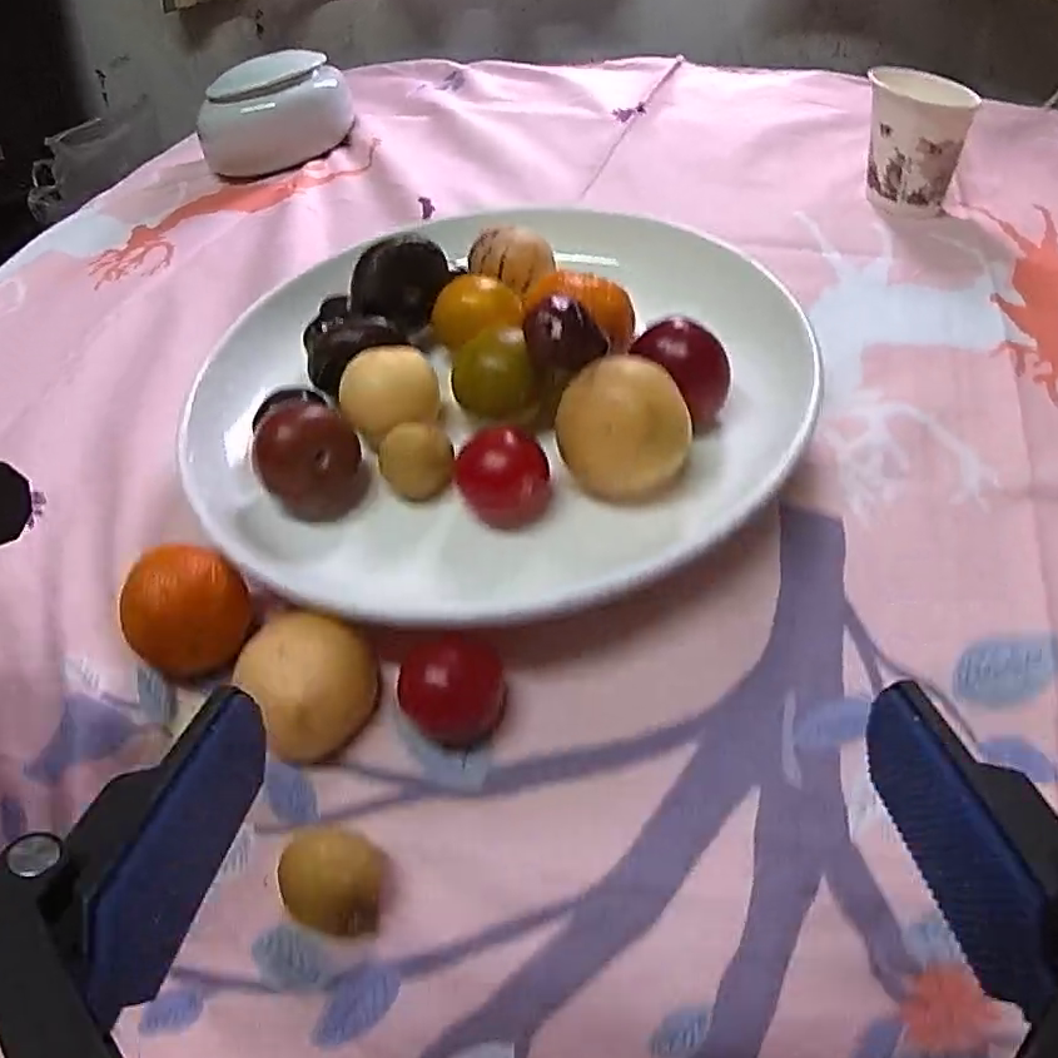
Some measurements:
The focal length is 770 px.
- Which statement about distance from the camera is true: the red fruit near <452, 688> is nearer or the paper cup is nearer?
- the red fruit is nearer
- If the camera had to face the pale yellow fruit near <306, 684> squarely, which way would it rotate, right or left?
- left
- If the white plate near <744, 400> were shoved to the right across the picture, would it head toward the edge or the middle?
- the edge
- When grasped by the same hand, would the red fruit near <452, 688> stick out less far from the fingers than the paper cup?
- yes
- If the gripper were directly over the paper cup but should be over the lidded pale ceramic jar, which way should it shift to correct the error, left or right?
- left
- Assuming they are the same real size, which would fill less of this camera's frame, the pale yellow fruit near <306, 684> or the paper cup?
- the paper cup
